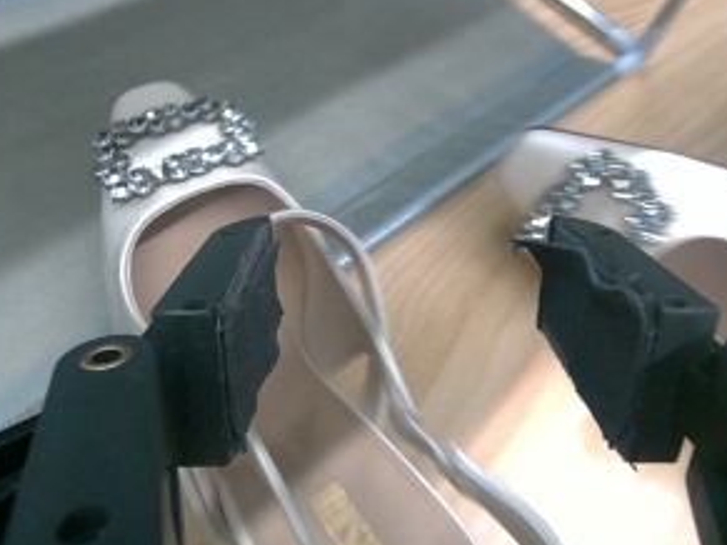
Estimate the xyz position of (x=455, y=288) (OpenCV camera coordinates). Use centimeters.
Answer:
(4.2, 0.7, 24.6)

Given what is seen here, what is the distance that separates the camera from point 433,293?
0.799ft

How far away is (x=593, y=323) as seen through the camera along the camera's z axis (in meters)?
0.090

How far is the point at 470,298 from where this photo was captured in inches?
9.62

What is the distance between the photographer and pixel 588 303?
0.091 meters

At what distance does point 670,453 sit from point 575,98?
0.272 metres

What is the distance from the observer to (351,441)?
20.8 centimetres

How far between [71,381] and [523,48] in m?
0.331

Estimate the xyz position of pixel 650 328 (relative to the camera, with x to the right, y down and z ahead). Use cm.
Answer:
(4.1, 0.8, 7.6)

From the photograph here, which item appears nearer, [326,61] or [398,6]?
[326,61]

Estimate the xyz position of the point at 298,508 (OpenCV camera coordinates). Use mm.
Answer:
(-23, 85, 194)

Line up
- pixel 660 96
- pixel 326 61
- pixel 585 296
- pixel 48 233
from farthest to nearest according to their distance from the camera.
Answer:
pixel 660 96, pixel 326 61, pixel 48 233, pixel 585 296

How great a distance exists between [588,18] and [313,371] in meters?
0.295

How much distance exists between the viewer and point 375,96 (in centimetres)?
29.6

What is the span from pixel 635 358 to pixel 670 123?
0.969 feet

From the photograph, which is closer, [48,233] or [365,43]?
[48,233]

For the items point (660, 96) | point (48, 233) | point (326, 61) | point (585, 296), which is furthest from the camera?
point (660, 96)

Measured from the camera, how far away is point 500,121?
0.296 m

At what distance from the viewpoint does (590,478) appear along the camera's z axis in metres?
0.211

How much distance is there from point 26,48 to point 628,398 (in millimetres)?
323

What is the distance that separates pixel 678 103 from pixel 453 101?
0.474ft

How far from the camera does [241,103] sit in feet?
0.924
